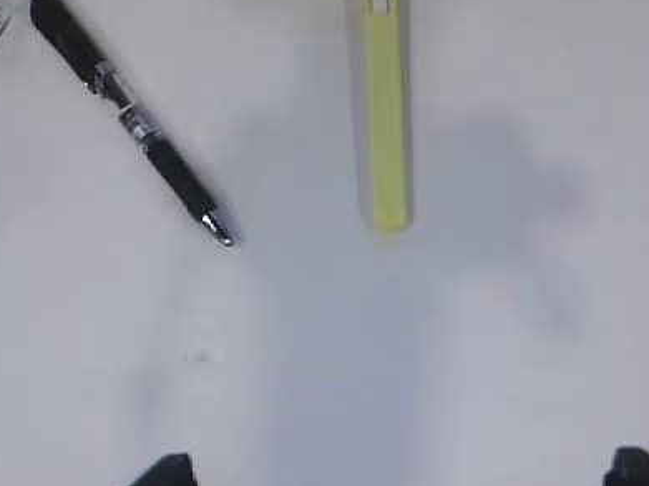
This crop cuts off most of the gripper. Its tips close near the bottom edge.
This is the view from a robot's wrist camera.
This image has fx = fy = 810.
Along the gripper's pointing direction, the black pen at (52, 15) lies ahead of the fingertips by 28.3 cm.
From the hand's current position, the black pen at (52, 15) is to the left.
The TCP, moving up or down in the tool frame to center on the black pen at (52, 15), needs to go 3.9 cm up.
